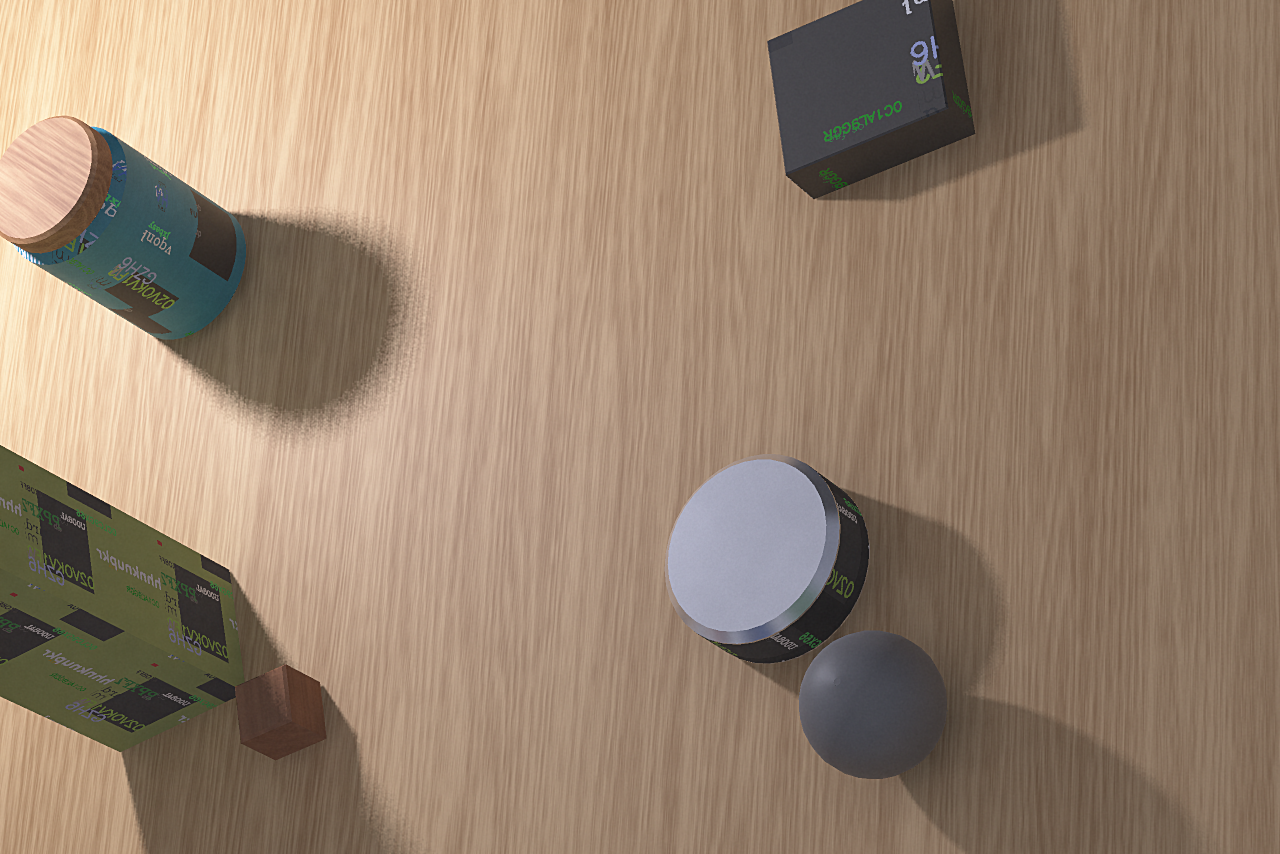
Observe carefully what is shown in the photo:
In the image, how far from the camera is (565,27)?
5.698 ft

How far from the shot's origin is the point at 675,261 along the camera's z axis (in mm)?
1647

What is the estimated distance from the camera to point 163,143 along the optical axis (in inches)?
73.09

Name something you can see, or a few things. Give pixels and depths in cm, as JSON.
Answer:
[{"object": "block", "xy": [280, 712], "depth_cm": 163.4}, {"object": "can", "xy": [767, 559], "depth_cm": 151.4}]

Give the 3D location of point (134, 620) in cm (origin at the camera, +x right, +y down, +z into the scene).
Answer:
(-22.7, 8.7, 162.9)

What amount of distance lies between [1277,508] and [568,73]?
17.87 inches

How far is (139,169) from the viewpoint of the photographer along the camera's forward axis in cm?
172.7

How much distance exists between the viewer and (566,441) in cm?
164.2

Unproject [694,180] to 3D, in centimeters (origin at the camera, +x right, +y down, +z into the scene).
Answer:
(2.5, -11.3, 165.8)

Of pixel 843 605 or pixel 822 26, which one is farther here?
pixel 822 26

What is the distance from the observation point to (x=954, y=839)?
1.458 metres

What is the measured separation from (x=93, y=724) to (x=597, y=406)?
0.282 meters

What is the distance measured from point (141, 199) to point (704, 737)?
400 millimetres

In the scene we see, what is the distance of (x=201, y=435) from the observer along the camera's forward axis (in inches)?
69.50

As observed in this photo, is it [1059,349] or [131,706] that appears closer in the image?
[1059,349]

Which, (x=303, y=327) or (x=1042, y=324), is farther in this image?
(x=303, y=327)

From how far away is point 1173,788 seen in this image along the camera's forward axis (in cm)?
141.4

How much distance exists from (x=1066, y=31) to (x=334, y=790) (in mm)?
471
